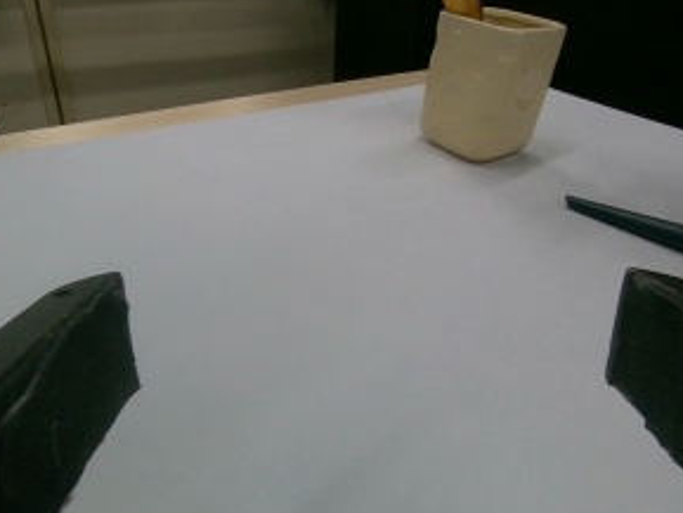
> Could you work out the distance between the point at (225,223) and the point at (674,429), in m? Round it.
0.28 meters or so.
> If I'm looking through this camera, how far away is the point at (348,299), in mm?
It's roughly 276 millimeters from the lens.
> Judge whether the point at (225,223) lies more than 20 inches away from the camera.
No
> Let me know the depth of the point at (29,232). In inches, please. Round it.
The camera is 12 inches from the point at (29,232).
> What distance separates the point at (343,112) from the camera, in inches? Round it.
Maybe 21 inches.
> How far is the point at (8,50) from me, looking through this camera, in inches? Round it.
The camera is 48 inches from the point at (8,50).
